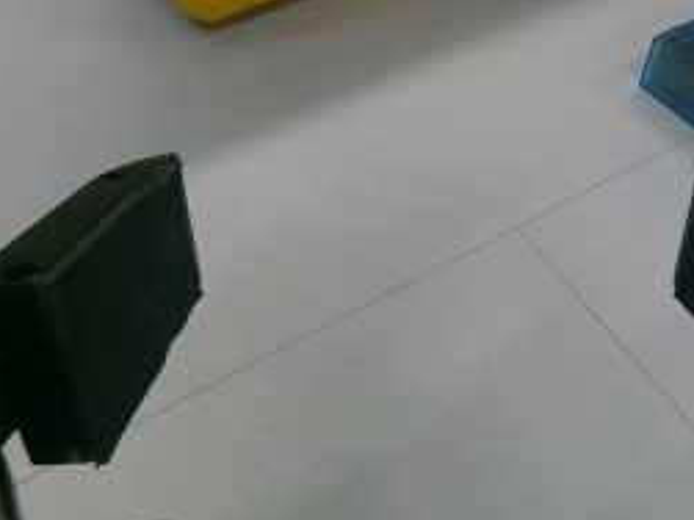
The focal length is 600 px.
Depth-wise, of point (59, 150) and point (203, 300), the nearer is point (203, 300).
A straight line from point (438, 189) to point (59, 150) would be 14.8 centimeters long.
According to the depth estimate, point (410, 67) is 23.8 centimeters from the camera.
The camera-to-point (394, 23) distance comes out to 25.6 centimeters.
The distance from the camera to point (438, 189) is 19.9 centimeters.
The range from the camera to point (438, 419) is 15.6 centimeters.
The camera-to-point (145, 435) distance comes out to 16.7 centimeters.
